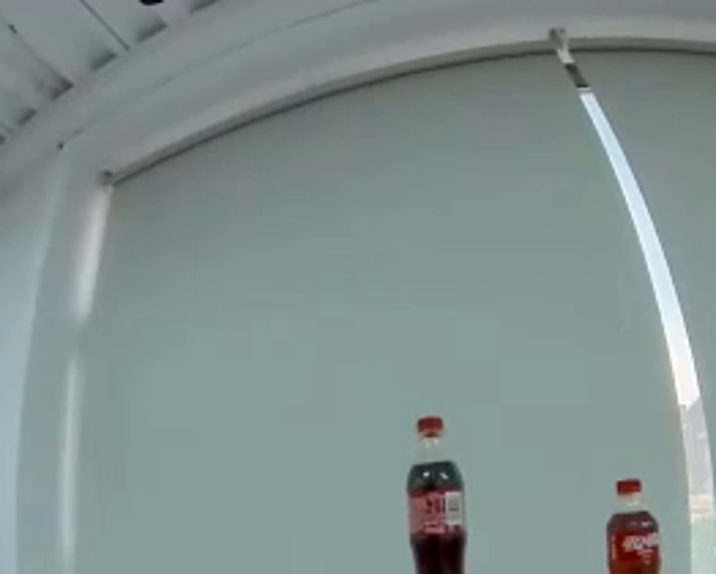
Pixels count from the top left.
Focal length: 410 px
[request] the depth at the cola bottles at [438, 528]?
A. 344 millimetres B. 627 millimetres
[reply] A.
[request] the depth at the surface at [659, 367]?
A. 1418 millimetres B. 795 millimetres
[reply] B.
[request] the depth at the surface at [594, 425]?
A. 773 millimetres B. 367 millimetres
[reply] A.
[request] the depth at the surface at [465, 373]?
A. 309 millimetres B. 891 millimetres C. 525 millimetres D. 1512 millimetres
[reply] B.
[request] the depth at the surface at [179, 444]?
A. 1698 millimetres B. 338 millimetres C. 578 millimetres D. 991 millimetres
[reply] D.
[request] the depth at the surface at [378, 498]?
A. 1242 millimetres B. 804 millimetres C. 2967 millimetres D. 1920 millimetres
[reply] B.
